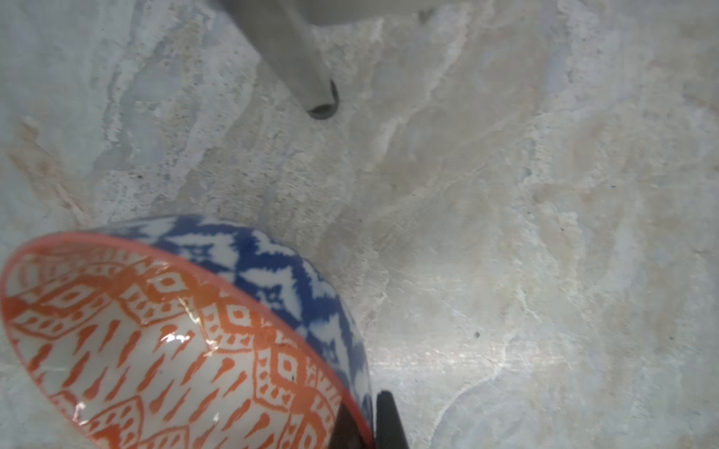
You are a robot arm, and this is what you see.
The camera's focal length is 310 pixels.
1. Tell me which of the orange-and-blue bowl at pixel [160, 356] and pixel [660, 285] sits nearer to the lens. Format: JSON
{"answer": "orange-and-blue bowl at pixel [160, 356]"}
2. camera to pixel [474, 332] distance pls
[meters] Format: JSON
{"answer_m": 0.152}
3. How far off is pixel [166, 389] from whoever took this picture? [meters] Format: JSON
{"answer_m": 0.119}
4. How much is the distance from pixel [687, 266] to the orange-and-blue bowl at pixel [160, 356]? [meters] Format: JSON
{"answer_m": 0.240}
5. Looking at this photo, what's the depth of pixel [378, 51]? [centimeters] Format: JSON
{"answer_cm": 13.5}
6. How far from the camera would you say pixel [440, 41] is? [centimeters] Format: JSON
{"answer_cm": 13.5}
